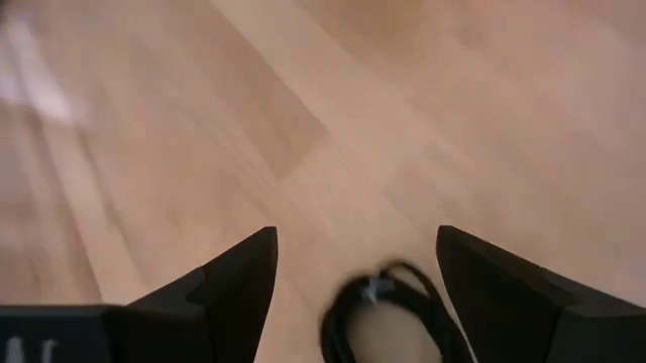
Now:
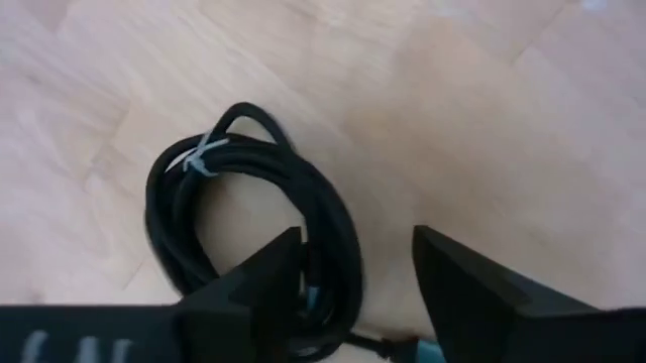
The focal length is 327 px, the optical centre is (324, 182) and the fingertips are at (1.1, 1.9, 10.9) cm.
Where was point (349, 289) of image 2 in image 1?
out of view
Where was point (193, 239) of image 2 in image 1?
[348, 344]
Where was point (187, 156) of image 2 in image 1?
[366, 292]
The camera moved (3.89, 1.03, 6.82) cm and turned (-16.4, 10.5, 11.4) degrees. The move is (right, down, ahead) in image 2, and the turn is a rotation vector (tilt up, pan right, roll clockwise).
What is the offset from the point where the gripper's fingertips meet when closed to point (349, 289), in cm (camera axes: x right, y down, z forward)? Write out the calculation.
Same point in image 1: out of view, so can't triangulate
Depth ~ 10.1 cm
Right of the camera = (x - centre x) * depth / focal length = (349 - 324) * 10.1 / 327 = 0.8 cm
Down from the camera = (y - centre y) * depth / focal length = (289 - 182) * 10.1 / 327 = 3.3 cm
Offset = (right, down, depth) - fingertips = (0.8, 3.3, 10.1) - (1.1, 1.9, 10.9) = (-0.3, 1.4, -0.8) cm
Between the fingers? maybe
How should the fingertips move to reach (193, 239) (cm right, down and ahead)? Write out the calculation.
Same point in image 1: (348, 344)
Lens distortion: small
Corrected for the turn = (348, 344) rotated by (16.4, -10.5, -11.4) degrees = (308, 238)
Disparity in x = 308 - 193 = 115 px
Pixels from centre = 308 - 324 = -16 px
Depth = (focal length * move right - pixels from centre * move ahead) / disparity = (327 * 3.89 - (-16) * 6.82) / 115 = (1272.03 - (-109.12)) / 115 = 1381.15 / 115 = 12.0 cm
Right of the camera = (x - centre x) * depth / focal length = (193 - 324) * 12.0 / 327 = -4.8 cm
Down from the camera = (y - centre y) * depth / focal length = (239 - 182) * 12.0 / 327 = 2.1 cm
Offset = (right, down, depth) - fingertips = (-4.8, 2.1, 12.0) - (1.1, 1.9, 10.9) = (-5.9, 0.2, 1.1) cm
Between the fingers? no
